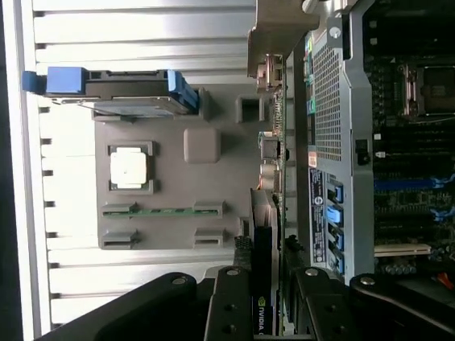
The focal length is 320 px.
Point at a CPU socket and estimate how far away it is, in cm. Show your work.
Position in the image: (438, 84)
Endpoints: (437, 60), (441, 118)
Apparent span = sqrt((441 - 437)^2 + (118 - 60)^2) = 58 px
True span ≈ 7.3 cm
Depth = focal length * true span / apparent span = 320 * 7.3 / 58 = 40.3 cm
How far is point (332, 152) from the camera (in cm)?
29.4
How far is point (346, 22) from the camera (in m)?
0.254
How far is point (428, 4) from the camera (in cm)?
36.1
